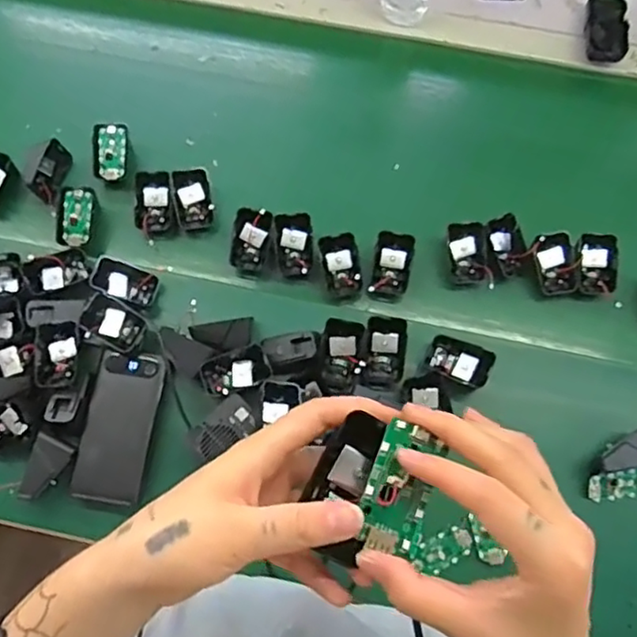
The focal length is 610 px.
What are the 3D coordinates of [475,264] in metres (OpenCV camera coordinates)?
(0.183, -0.063, 0.717)

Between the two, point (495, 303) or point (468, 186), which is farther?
point (468, 186)

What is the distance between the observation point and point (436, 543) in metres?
0.632

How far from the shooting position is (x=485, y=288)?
70.9cm

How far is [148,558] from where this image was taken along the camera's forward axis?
280 millimetres

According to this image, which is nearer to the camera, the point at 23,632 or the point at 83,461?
the point at 23,632

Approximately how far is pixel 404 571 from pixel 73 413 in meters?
0.458

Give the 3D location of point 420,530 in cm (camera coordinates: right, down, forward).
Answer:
(10.4, 21.8, 63.4)

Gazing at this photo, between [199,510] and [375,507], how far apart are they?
83 millimetres

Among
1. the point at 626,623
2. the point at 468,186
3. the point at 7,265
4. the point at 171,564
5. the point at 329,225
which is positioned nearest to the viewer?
the point at 171,564

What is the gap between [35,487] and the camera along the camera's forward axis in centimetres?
60.5

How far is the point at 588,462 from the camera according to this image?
64.7cm

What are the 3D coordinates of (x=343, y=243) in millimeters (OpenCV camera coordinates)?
(28, -86, 702)

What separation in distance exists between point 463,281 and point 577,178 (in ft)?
0.981

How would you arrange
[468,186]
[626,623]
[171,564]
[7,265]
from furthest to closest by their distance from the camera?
[468,186]
[7,265]
[626,623]
[171,564]

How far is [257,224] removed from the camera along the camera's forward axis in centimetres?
70.8

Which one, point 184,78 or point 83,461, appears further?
point 184,78

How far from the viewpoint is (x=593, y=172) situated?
2.836 feet

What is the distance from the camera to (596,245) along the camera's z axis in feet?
2.319

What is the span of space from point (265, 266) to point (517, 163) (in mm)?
420

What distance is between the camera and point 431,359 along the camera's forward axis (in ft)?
2.212

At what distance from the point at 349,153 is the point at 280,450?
59.5 centimetres

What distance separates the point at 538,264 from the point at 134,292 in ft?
1.514
